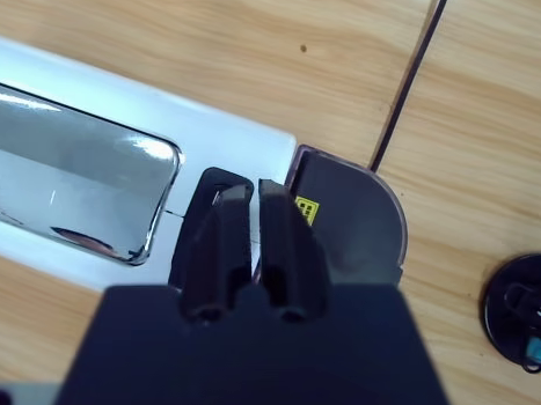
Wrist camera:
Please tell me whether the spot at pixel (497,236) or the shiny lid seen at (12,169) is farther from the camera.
spot at pixel (497,236)
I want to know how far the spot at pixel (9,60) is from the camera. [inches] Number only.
5.5
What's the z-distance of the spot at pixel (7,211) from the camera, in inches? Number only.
5.0
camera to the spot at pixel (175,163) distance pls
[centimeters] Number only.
12.9
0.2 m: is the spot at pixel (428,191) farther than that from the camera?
Yes.
